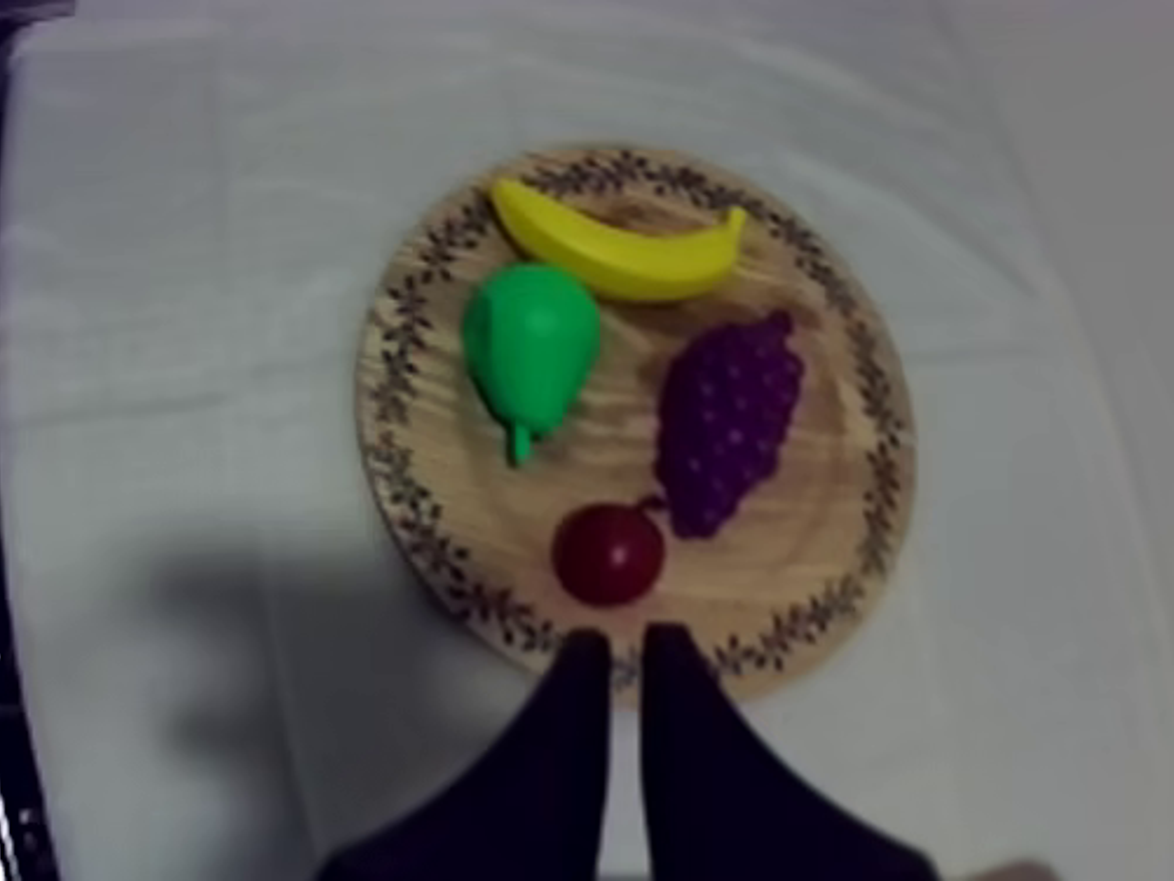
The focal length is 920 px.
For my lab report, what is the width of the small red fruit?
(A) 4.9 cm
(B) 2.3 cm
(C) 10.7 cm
(A)
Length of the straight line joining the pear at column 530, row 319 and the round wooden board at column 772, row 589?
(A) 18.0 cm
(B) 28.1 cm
(A)
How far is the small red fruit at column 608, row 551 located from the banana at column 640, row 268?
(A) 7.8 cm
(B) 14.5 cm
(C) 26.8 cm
(B)
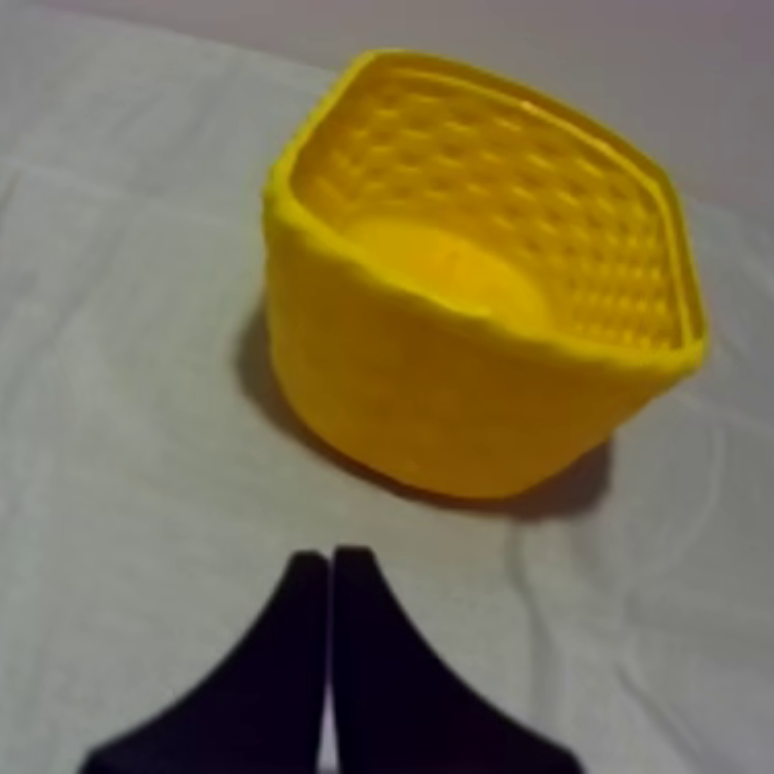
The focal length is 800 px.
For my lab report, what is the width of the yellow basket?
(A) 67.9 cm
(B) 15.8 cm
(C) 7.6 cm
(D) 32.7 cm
(B)
